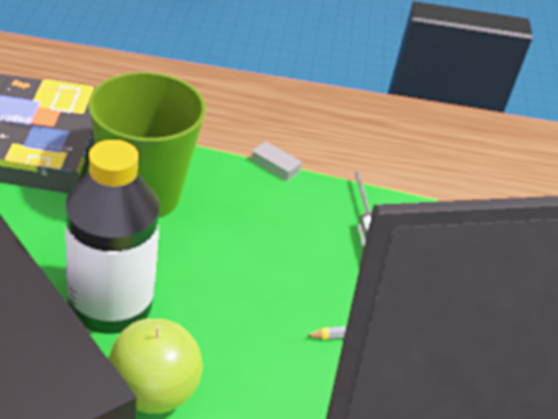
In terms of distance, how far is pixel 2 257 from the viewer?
23.16 inches

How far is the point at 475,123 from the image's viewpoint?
888 millimetres

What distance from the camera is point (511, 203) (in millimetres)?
447

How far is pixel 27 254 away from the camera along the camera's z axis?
594 millimetres

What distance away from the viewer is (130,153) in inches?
22.30

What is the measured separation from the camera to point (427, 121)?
2.886 feet

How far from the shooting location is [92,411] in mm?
510
